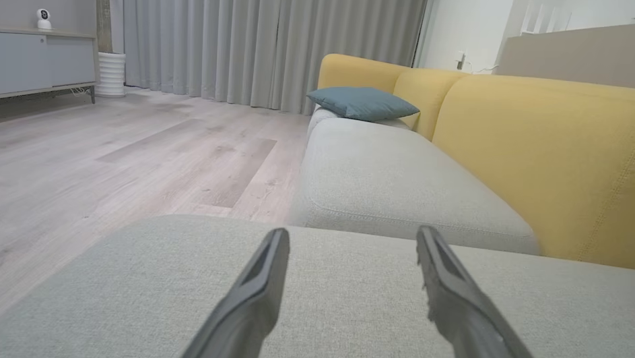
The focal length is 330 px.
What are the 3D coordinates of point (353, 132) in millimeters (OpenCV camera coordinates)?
(140, -178, 1282)

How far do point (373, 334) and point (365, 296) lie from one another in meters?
0.054

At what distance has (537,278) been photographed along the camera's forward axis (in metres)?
0.412

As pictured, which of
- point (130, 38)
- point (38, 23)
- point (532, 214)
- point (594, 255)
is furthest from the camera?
point (130, 38)

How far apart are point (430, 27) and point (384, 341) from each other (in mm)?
3421

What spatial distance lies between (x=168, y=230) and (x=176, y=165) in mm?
1374

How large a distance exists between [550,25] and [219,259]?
6.613 ft

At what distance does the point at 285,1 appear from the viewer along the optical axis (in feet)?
11.482

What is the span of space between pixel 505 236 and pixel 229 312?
73.4 cm

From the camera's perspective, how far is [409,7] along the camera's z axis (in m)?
3.477

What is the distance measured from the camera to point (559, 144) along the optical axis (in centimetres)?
73.7

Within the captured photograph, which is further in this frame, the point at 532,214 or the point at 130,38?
the point at 130,38

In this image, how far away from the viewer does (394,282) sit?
370 mm

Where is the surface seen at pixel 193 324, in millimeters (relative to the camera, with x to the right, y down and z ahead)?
(-109, 128, 289)

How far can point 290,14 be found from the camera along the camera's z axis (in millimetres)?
3535

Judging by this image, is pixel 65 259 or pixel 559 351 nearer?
pixel 559 351

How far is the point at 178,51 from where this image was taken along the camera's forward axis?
3.678 m

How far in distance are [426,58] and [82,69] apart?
9.165ft

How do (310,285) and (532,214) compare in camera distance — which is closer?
(310,285)

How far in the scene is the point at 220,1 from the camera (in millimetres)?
3509

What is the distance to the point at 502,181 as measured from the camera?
0.940 metres

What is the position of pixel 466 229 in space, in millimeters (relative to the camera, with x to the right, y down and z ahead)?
(316, 106, 662)

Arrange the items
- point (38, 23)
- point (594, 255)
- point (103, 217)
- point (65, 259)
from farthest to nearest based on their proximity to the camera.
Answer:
point (38, 23) → point (103, 217) → point (65, 259) → point (594, 255)
